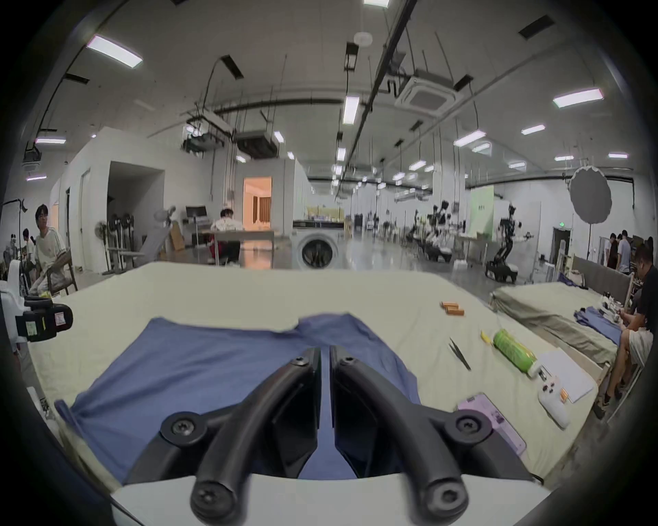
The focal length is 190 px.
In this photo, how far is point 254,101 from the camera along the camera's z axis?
4.72 meters

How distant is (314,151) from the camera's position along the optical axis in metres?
7.69

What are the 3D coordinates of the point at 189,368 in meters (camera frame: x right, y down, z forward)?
(-0.301, 0.225, 0.308)

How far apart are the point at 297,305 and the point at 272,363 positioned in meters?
0.30

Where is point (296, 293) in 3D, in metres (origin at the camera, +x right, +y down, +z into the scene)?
(-0.131, 0.120, 0.773)

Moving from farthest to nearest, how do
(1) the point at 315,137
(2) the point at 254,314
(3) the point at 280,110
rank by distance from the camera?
(1) the point at 315,137
(3) the point at 280,110
(2) the point at 254,314

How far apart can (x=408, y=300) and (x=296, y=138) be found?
351.10 inches

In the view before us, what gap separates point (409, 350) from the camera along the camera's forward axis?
42.6 cm

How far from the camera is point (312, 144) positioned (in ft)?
24.72

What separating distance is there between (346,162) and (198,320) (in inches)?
330.58

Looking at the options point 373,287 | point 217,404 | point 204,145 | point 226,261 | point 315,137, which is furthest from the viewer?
point 315,137

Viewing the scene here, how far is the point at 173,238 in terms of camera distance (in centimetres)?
439.0

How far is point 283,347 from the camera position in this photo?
43.0 centimetres

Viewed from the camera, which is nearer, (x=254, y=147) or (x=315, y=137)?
(x=254, y=147)

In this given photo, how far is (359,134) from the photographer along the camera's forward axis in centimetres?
532.8

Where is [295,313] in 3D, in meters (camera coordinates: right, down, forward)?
(-0.106, 0.161, 0.604)

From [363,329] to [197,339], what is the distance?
0.44 meters

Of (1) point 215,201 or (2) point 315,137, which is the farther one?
(2) point 315,137

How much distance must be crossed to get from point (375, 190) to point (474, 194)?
13.324 feet

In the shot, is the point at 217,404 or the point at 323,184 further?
the point at 323,184

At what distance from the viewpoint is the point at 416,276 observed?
1077mm

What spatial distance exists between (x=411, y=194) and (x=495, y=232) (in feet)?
14.61

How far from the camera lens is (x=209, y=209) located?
5.93 meters
